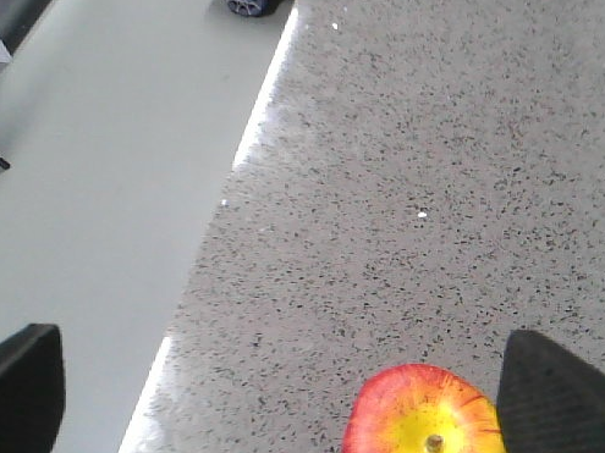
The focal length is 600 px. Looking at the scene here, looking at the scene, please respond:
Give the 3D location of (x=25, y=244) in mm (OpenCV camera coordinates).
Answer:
(-663, 44, 1434)

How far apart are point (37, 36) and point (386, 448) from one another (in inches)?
78.49

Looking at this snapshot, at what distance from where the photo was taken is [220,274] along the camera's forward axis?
0.36 metres

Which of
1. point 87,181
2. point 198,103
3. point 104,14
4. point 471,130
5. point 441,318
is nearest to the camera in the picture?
point 441,318

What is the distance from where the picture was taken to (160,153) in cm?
156.0

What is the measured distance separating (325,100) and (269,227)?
114mm

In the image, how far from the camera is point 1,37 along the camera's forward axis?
5.951 feet

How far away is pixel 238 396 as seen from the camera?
315 mm

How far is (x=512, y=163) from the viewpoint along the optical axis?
383 mm

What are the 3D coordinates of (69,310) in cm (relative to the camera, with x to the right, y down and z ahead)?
(-51.2, 18.5, 131.8)

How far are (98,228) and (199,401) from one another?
120.8 centimetres

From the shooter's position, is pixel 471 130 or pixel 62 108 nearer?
pixel 471 130

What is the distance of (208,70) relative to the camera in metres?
1.73

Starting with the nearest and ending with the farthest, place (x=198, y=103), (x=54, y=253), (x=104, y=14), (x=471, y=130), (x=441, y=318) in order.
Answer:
(x=441, y=318)
(x=471, y=130)
(x=54, y=253)
(x=198, y=103)
(x=104, y=14)

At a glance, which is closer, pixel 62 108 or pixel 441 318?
pixel 441 318

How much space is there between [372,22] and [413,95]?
3.45 inches

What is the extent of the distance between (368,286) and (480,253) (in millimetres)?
67

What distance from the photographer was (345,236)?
1.196 feet

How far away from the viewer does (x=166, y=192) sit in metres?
1.48

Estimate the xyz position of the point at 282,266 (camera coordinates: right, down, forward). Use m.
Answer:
(-0.012, 0.024, 0.356)

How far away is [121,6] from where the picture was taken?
193.4 cm

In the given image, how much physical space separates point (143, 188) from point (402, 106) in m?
1.17

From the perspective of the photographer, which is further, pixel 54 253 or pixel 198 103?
pixel 198 103
